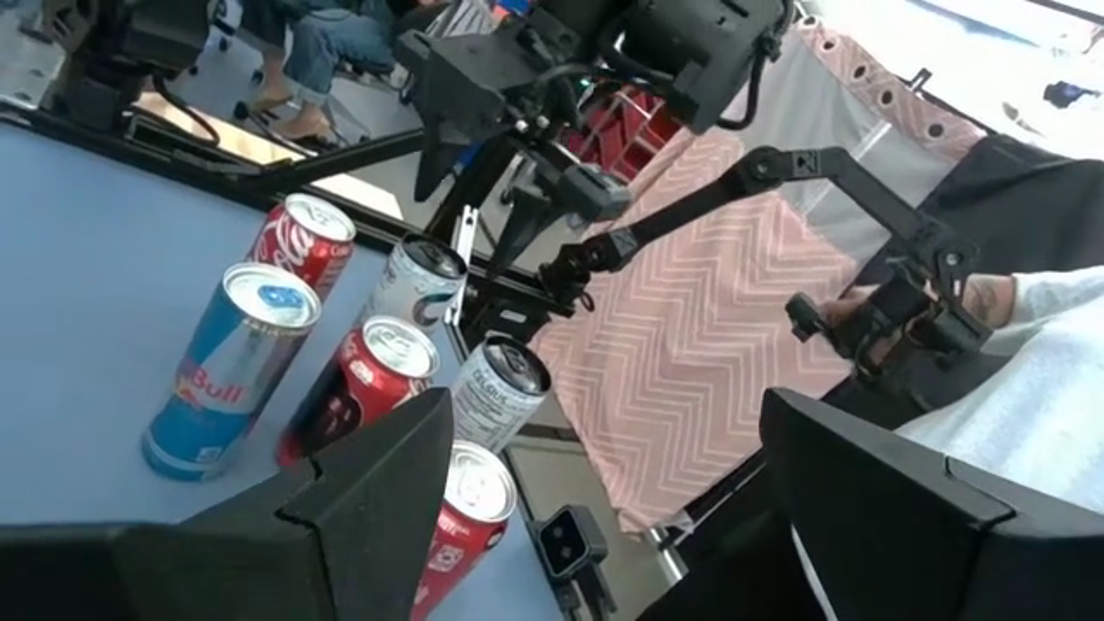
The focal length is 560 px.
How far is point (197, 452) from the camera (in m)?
0.32
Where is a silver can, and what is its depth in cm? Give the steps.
Position in the image: (504, 382)
Edges: (461, 370), (528, 418)
Size in the image = √((528 − 461)² + (418 − 370)²) = 82 px
Actual size ≈ 5.1 cm
Depth = focal length × actual size ÷ size in the image = 560 × 5.1 ÷ 82 = 34.8 cm
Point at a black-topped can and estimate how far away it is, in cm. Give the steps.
Position in the image: (420, 285)
Edges: (383, 275), (446, 307)
Size in the image = √((446 − 383)² + (307 − 275)²) = 71 px
Actual size ≈ 4.9 cm
Depth = focal length × actual size ÷ size in the image = 560 × 4.9 ÷ 71 = 38.6 cm
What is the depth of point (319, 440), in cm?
34.7
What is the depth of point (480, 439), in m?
0.34
